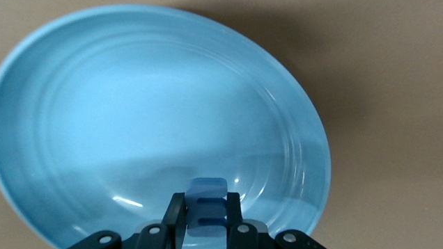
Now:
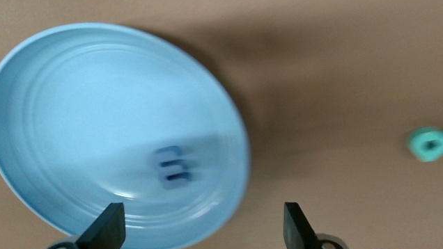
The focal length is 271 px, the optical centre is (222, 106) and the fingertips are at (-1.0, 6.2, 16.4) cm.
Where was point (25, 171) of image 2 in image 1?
[28, 179]
